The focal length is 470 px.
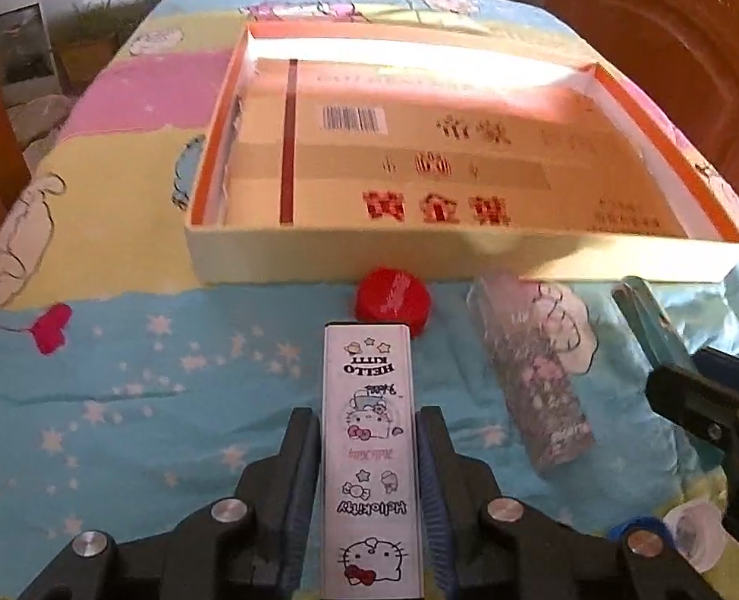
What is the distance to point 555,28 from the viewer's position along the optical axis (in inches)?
19.88

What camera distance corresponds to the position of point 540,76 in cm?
34.5

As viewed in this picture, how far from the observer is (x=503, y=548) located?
0.07 metres

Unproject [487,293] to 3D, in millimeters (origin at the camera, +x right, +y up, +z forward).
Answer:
(47, 2, 183)

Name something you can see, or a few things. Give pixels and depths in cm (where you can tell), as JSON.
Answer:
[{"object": "floral lighter", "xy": [533, 370], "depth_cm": 16.1}, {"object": "white Hello Kitty lighter", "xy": [369, 455], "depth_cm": 11.2}, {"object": "blue cap", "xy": [659, 526]}, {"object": "shallow orange-rimmed cardboard tray", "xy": [448, 256], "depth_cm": 18.9}, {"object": "red bottle cap", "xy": [394, 299], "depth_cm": 18.0}]

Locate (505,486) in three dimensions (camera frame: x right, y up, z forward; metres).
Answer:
(0.048, -0.066, 0.150)

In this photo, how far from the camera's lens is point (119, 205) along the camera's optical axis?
209 mm

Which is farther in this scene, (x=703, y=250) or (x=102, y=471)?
(x=703, y=250)

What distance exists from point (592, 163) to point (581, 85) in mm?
128

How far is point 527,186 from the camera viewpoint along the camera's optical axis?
0.25 meters

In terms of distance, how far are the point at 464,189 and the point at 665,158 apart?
170mm

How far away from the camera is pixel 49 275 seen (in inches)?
7.00

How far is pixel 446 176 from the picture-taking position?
0.24 meters

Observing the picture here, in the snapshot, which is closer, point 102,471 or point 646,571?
point 646,571

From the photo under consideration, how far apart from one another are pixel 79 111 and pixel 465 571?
13.52 inches

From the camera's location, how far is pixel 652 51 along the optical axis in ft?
2.05

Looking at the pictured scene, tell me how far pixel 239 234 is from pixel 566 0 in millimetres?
1054

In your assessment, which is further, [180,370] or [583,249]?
[583,249]
